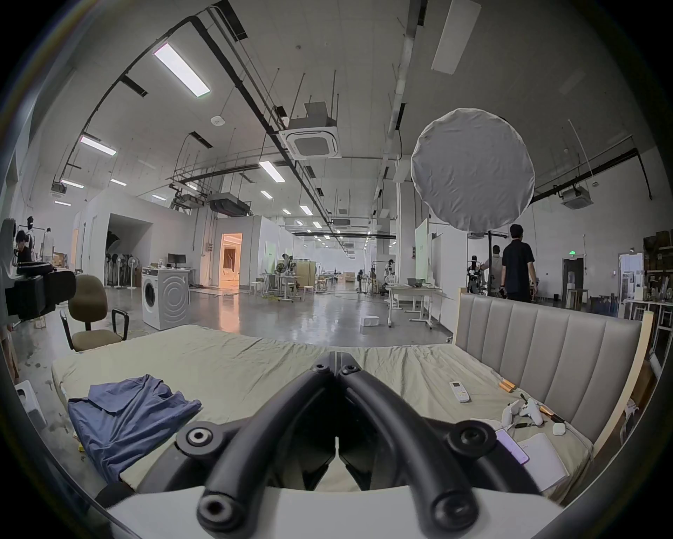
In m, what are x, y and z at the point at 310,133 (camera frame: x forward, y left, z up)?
(2.930, 0.467, 2.366)

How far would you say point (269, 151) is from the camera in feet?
19.390

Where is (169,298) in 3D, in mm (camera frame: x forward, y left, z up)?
(2085, 2316, -403)

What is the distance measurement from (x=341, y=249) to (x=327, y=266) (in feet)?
3.027

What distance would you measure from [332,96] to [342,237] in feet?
17.539

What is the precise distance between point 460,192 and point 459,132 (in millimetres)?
392

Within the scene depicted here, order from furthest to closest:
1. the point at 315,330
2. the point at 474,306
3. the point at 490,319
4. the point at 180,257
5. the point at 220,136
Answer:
the point at 180,257, the point at 220,136, the point at 315,330, the point at 474,306, the point at 490,319

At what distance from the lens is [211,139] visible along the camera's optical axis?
16.430ft

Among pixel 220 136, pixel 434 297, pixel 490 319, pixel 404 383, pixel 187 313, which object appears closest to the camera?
pixel 404 383

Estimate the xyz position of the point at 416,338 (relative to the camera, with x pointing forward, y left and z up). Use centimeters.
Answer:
(270.5, -118.7, -102.8)

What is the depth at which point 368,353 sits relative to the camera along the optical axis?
1068 millimetres

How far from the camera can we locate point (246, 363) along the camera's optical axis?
0.825m

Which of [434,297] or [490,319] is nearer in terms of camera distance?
[490,319]

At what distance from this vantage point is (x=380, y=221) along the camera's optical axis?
313.83 inches

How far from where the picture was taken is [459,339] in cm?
105.4

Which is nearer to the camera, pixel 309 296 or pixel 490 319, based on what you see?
pixel 490 319

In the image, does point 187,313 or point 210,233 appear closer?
point 187,313

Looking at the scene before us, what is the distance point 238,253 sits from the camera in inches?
295.52

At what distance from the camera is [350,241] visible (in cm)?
815.2

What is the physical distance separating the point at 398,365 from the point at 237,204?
7669 millimetres

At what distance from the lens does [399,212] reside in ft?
20.261

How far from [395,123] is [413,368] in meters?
4.780

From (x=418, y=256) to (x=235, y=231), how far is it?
686.5 centimetres
